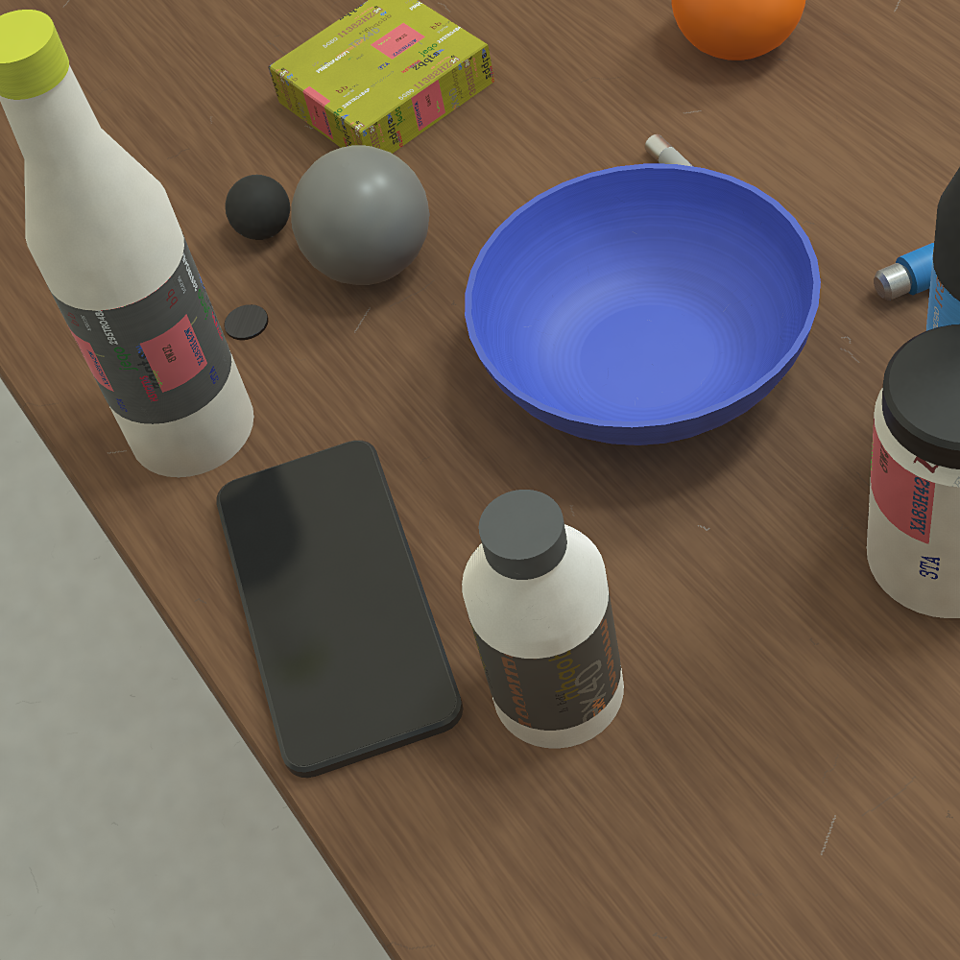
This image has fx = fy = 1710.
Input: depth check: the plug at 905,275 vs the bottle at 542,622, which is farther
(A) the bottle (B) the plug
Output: (B) the plug
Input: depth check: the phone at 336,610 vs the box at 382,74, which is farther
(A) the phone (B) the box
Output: (B) the box
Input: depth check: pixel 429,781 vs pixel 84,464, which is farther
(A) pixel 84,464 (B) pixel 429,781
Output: (A) pixel 84,464
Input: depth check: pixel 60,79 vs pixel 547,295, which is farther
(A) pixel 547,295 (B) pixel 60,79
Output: (A) pixel 547,295
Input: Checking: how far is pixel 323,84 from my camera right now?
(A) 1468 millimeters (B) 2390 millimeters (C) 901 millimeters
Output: (C) 901 millimeters
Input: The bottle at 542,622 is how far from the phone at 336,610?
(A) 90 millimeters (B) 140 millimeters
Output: (B) 140 millimeters
